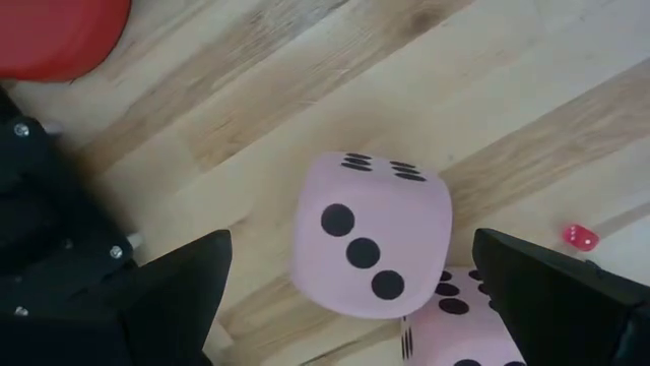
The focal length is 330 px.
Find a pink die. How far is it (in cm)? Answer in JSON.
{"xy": [373, 222], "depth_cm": 16.2}
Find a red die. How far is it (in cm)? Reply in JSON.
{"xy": [579, 235], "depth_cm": 22.6}
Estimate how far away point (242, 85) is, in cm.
23.0
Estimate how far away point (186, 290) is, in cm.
7.8
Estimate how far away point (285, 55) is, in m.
0.22
